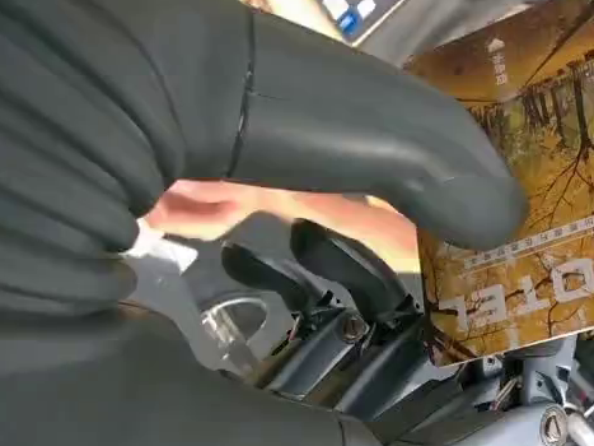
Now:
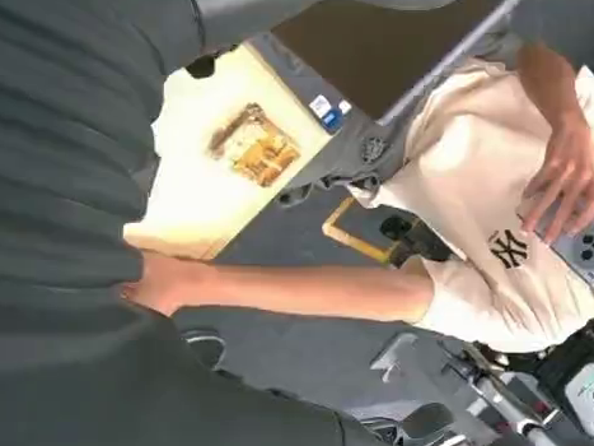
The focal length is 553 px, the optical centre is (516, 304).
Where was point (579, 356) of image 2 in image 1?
out of view
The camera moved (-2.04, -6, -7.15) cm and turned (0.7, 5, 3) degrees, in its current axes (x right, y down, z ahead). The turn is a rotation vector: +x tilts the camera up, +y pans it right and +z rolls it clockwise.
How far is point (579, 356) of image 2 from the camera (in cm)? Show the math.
In image 1: out of view, so can't triangulate
Estimated depth ≈ 213.6 cm
